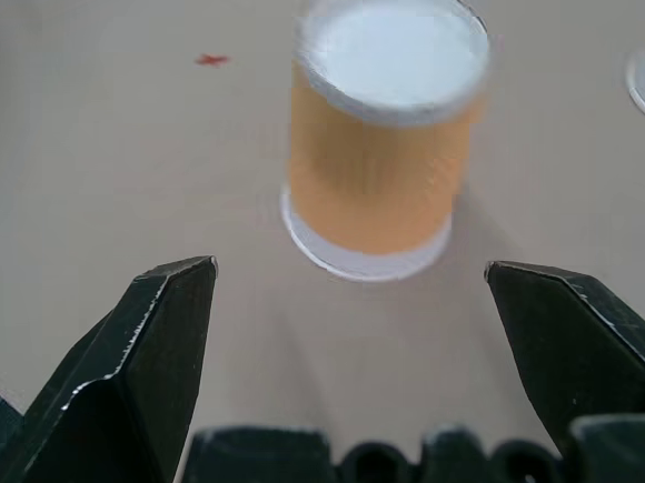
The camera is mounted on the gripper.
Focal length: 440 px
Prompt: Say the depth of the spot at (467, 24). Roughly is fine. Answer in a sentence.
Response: From where the picture was taken, the spot at (467, 24) is about 0.13 metres away.

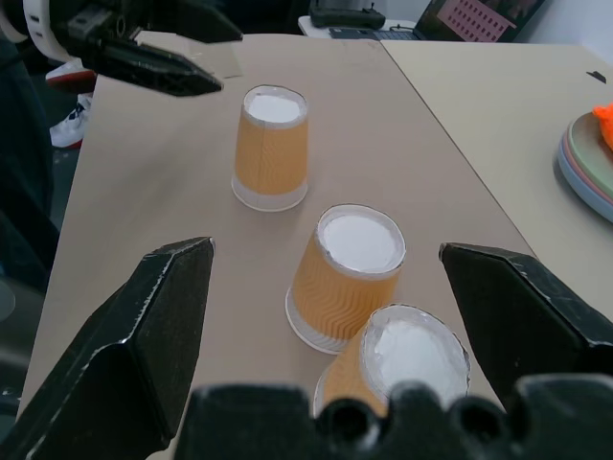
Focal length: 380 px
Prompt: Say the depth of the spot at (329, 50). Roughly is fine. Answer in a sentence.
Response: From where the picture was taken, the spot at (329, 50) is about 0.58 metres away.

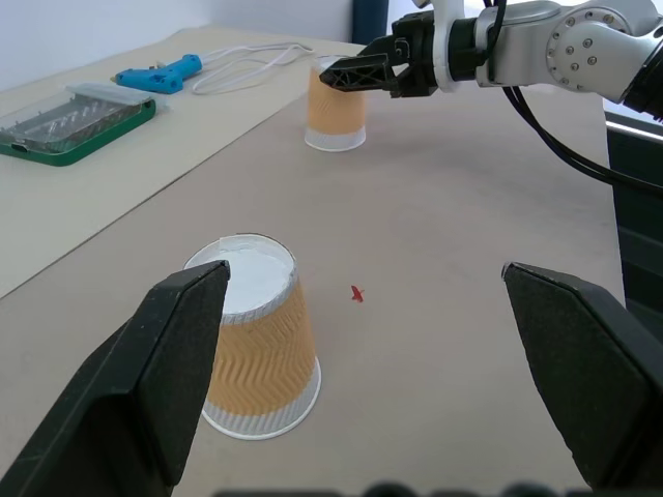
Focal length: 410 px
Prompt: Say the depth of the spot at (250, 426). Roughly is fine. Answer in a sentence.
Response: From where the picture was taken, the spot at (250, 426) is about 0.20 metres away.

